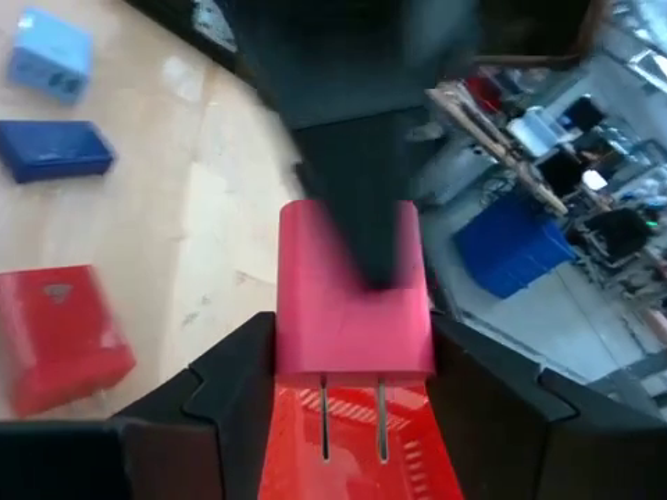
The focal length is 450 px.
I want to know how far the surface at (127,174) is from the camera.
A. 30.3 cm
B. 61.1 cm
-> A.
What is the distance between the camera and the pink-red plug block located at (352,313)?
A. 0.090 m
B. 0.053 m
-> A.
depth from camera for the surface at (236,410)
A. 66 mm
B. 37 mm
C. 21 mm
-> A.
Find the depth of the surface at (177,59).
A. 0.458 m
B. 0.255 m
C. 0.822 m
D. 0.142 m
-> A.
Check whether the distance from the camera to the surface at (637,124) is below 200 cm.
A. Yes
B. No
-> B.
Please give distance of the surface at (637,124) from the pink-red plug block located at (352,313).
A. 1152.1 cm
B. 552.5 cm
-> B.
